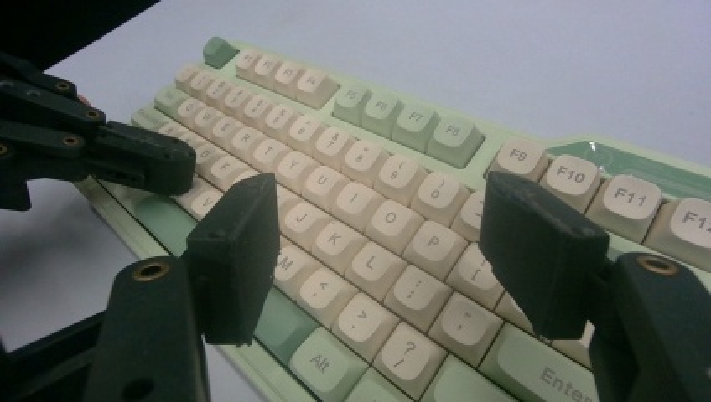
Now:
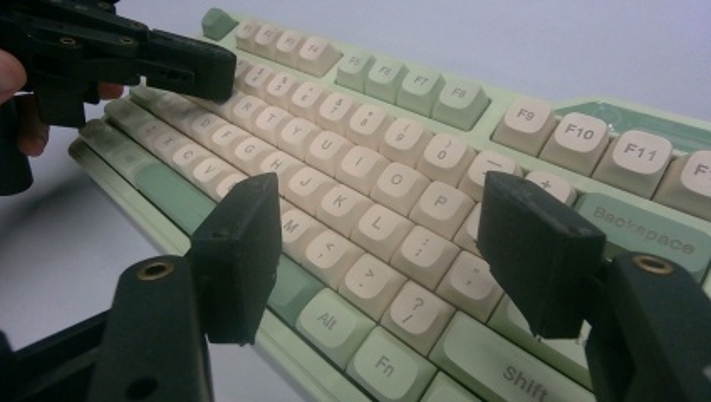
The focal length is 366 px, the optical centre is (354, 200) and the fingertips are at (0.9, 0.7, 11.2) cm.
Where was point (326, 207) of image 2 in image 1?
[321, 245]
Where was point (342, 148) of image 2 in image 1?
[338, 184]
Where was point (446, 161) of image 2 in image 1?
[440, 201]
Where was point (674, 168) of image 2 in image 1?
[664, 213]
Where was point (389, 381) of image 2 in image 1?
out of view
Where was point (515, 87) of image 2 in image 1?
[508, 126]
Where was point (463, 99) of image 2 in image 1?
[457, 137]
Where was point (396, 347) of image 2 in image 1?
[387, 392]
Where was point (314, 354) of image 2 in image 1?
[307, 396]
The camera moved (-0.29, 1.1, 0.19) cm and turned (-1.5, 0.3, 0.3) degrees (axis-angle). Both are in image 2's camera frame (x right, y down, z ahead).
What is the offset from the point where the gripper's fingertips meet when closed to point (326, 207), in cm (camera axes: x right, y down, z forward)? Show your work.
In image 1: (321, 245)
Lens distortion: small
Without the rotation = (321, 245) rotated by (1.5, -0.3, -0.3) degrees = (319, 235)
Shift in y = 235 - 207 = 28 px
Pixels from centre = 235 - 200 = 35 px
Depth = (focal length × move down - pixels from centre × move ahead) / shift = (366 × 1.1 - 35 × 0.19) / 28 = (402.6 - 6.65) / 28 = 395.95 / 28 = 14.1 cm
Right of the camera = (x - centre x) × depth / focal length = (326 - 354) × 14.1 / 366 = -1.1 cm
Down from the camera = (y - centre y) × depth / focal length = (207 - 200) × 14.1 / 366 = 0.3 cm
From the fingertips = (right, down, depth) - fingertips = (-1.1, 0.3, 14.1) - (0.9, 0.7, 11.2) = (-2.0, -0.4, 2.9) cm
Between the fingers? no
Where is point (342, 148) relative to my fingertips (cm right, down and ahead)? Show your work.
In image 1: (338, 184)
Lens distortion: small
Without the rotation = (338, 184) rotated by (1.5, -0.3, -0.3) degrees = (336, 174)
Shift in y = 174 - 148 = 26 px
Pixels from centre = 174 - 200 = -26 px
Depth = (focal length × move down - pixels from centre × move ahead) / shift = (366 × 1.1 - (-26) × 0.19) / 26 = (402.6 - (-4.94)) / 26 = 407.54 / 26 = 15.7 cm
Right of the camera = (x - centre x) × depth / focal length = (342 - 354) × 15.7 / 366 = -0.5 cm
Down from the camera = (y - centre y) × depth / focal length = (148 - 200) × 15.7 / 366 = -2.2 cm
From the fingertips = (right, down, depth) - fingertips = (-0.5, -2.2, 15.7) - (0.9, 0.7, 11.2) = (-1.4, -2.9, 4.5) cm
Between the fingers? no
